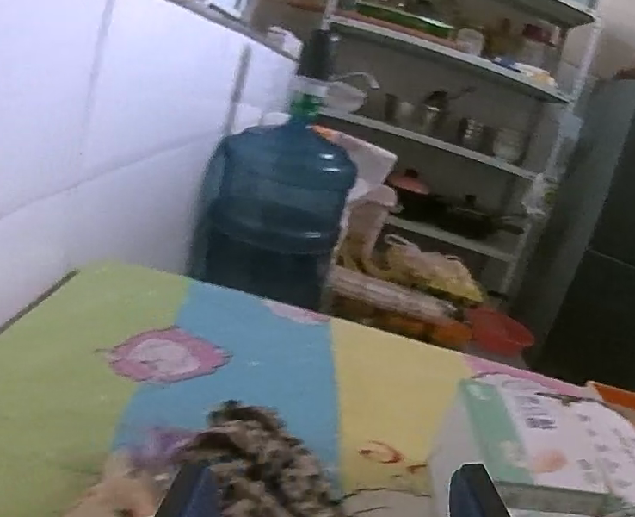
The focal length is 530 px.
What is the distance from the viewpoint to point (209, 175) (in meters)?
0.957

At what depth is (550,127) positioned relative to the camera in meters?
1.999

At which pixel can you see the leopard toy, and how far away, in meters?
(274, 506), 0.202 meters

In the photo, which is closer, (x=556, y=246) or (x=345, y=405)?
(x=345, y=405)

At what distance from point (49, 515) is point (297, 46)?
1.634 m

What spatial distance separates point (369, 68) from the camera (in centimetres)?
217.3

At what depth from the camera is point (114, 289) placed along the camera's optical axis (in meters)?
0.429

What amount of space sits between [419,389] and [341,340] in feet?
0.267

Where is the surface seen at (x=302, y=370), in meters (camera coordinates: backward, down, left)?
(-0.382, 0.081, 0.011)

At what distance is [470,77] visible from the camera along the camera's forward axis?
215.0 centimetres

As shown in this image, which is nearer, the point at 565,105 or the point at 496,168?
the point at 565,105

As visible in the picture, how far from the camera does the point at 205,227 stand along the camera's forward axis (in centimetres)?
104.2

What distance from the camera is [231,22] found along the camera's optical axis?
81.6cm

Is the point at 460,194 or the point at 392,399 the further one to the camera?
the point at 460,194

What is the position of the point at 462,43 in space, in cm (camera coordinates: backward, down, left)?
(-205.0, -91.6, -58.9)

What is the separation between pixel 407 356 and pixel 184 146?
48.6 cm

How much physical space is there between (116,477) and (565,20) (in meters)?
2.359

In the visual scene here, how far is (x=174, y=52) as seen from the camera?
23.70 inches
